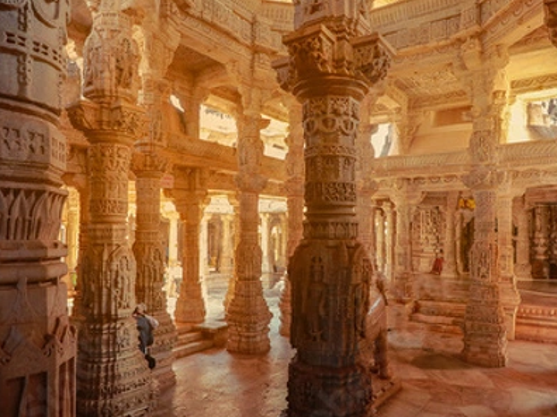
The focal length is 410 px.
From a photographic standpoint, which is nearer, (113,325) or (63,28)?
(63,28)

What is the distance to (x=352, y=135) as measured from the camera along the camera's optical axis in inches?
154

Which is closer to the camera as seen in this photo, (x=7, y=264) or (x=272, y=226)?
(x=7, y=264)

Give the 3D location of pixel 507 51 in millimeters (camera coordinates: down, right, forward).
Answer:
(-3434, 4986, 8322)

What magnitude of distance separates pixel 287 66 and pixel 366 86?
81 cm

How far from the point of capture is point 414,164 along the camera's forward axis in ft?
45.7

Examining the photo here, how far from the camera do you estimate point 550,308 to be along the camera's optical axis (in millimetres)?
11250

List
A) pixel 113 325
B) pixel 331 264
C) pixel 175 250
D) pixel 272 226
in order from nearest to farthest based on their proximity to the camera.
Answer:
pixel 331 264 → pixel 113 325 → pixel 175 250 → pixel 272 226

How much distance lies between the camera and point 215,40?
9270 mm

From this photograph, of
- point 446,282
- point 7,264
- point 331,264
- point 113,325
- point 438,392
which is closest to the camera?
point 7,264

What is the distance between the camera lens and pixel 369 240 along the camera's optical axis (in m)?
10.1

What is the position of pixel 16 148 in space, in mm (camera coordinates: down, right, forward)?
(-238, -998, 1650)

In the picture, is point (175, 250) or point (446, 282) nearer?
point (446, 282)

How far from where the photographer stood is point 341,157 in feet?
12.5

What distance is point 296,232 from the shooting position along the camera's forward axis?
418 inches

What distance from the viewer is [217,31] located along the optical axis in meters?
9.30

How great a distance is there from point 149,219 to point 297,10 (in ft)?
15.1

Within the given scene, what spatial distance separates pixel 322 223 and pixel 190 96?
10.4 meters

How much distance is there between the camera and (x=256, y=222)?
10.3 m

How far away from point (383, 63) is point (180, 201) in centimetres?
954

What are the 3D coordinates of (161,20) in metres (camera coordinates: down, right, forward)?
(-3.67, -2.25, 7.91)

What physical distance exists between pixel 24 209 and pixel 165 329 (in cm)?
669

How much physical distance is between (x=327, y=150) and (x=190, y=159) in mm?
8041
